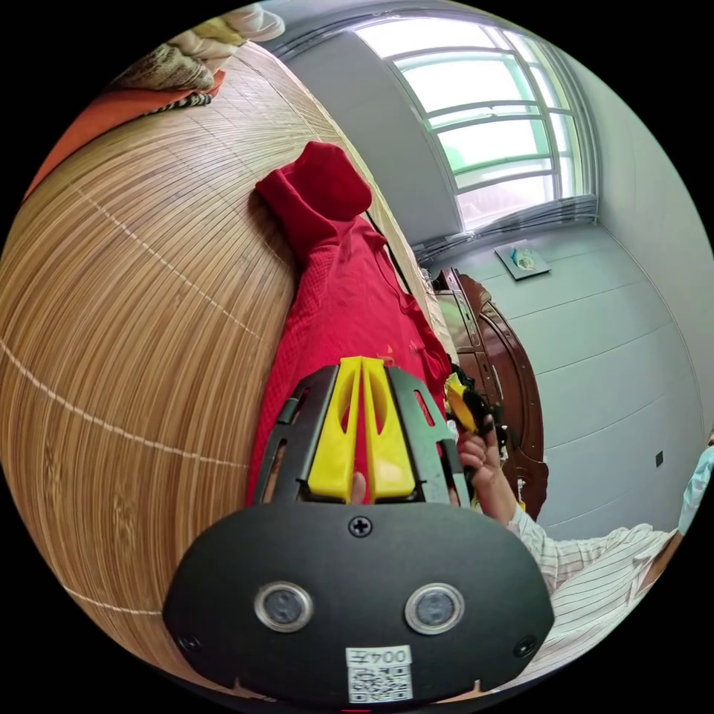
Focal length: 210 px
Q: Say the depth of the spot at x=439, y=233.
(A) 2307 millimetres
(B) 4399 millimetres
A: A
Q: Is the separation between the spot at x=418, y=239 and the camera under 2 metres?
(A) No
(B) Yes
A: A
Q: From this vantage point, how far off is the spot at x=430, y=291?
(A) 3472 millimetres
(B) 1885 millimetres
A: B
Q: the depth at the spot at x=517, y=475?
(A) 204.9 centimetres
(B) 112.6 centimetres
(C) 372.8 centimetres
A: B
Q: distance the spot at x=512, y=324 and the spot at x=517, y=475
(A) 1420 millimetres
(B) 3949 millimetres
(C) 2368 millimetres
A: A
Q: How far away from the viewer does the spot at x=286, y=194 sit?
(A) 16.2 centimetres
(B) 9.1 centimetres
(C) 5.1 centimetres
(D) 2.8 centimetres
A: A
